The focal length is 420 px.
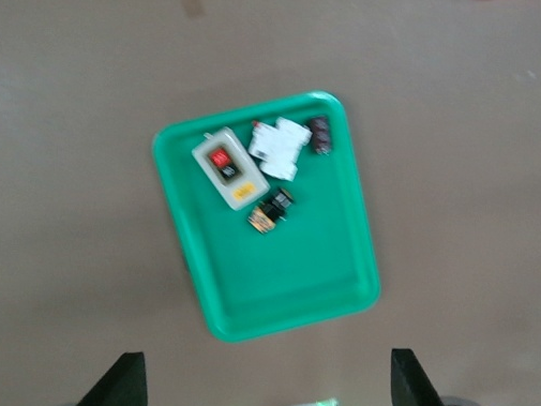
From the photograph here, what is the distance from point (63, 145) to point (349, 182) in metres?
0.401

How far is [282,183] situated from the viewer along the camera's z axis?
1.971 feet

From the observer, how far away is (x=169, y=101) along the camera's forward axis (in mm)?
574

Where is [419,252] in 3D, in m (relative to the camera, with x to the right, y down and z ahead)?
(0.232, 0.077, 0.633)

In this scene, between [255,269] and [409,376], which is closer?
[409,376]

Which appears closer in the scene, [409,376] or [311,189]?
[409,376]

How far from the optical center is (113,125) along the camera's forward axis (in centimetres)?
58.1

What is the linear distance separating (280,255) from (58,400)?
42.9 cm

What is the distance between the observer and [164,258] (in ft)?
2.060

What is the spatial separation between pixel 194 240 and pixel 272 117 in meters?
0.206

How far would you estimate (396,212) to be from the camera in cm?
61.7

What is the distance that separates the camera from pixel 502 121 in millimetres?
588

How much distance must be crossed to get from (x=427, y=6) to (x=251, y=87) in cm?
26.5

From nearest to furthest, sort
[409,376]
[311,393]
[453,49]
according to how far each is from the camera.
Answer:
1. [409,376]
2. [453,49]
3. [311,393]

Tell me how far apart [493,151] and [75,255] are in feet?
2.090

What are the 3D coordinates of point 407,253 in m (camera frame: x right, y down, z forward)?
(0.214, 0.078, 0.633)

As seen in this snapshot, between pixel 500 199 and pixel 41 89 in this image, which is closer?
pixel 41 89

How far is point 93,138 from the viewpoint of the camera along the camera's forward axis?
0.584 m

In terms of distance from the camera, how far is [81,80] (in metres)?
0.566

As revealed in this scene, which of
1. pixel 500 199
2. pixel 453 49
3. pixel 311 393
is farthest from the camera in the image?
pixel 311 393

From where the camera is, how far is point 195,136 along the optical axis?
577mm

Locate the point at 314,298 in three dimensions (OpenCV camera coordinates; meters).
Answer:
(0.069, 0.148, 0.642)

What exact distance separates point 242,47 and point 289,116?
11.0 centimetres
